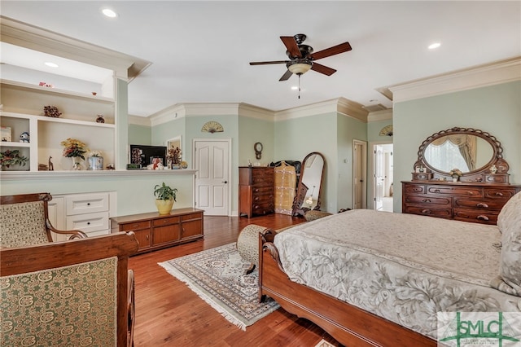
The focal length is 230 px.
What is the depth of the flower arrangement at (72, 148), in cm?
303.9
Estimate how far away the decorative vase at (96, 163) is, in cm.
325.0
